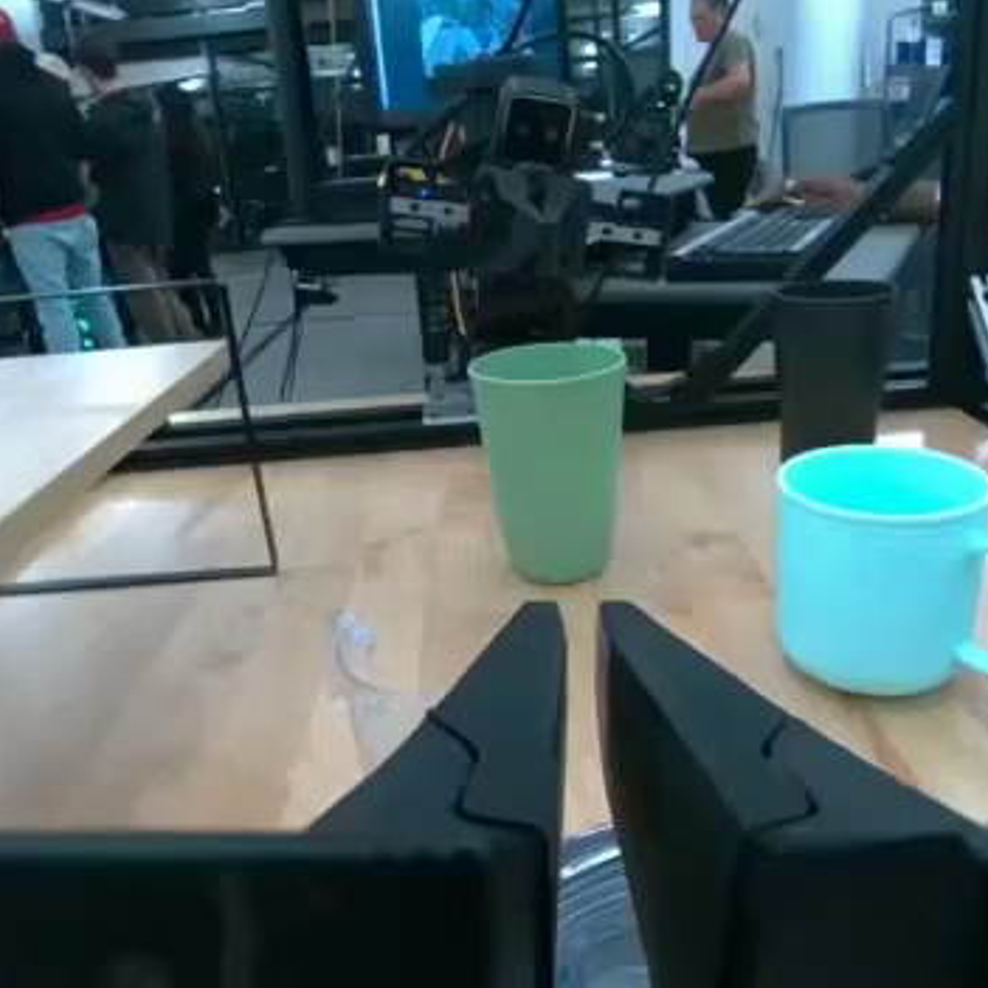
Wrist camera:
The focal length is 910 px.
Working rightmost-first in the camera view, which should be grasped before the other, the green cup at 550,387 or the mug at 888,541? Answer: the mug
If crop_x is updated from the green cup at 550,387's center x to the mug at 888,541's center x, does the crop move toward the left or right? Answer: right
